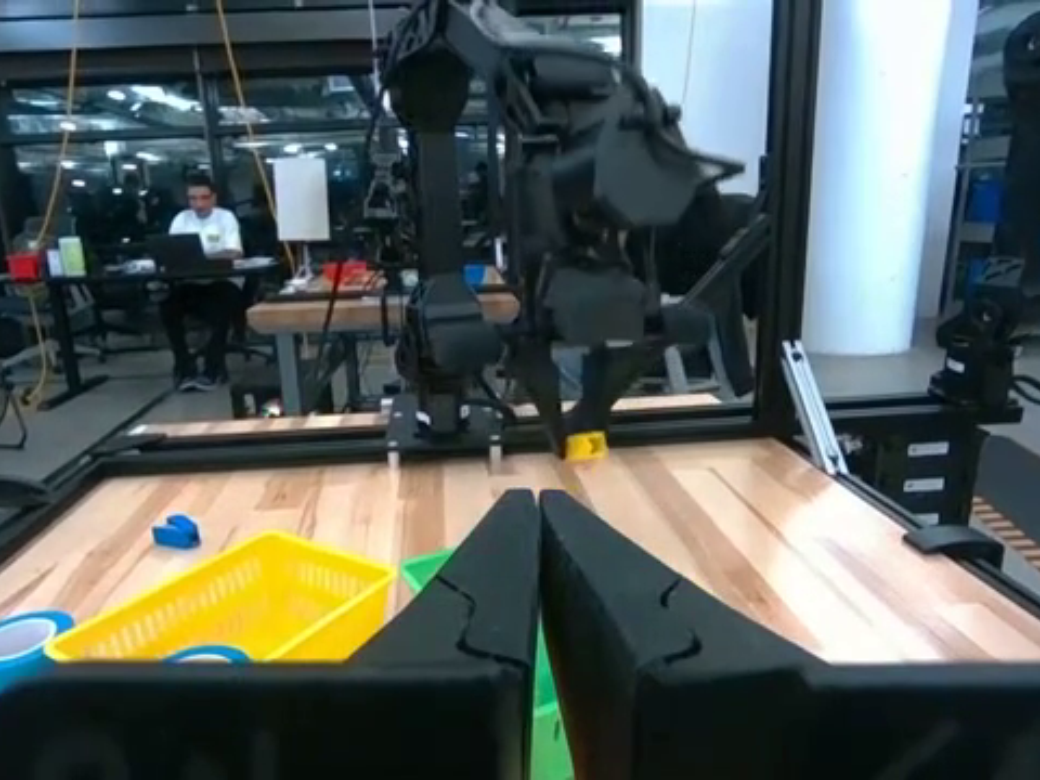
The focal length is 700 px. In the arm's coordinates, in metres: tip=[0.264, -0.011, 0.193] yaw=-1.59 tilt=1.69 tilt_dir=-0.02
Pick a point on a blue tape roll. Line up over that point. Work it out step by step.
Blue tape roll: at (1, 657)
Going straight down, the gripper lands: below the image
Offset right in the image ≈ -0.291 m
Offset up in the image ≈ 0.247 m
Image right, in the arm's axes = (cos(yaw), sin(yaw)) = (cos(-1.59), sin(-1.59)) = (-0.019, -1.000)
Image up, in the arm's axes = (-sin(yaw), cos(yaw)) = (1.000, -0.019)
Move = offset right · image right + offset up · image up = -0.291 · (-0.019, -1.000) + 0.247 · (1.000, -0.019) = (0.253, 0.286) m
Goal = tip + move = (0.264, -0.011) + (0.253, 0.286) = (0.517, 0.275) m
Length of the move = √(0.253² + 0.286²) = 0.382 m
Lined up before the move (within 0.02 m)? 0.382 ≥ 0.02, so no
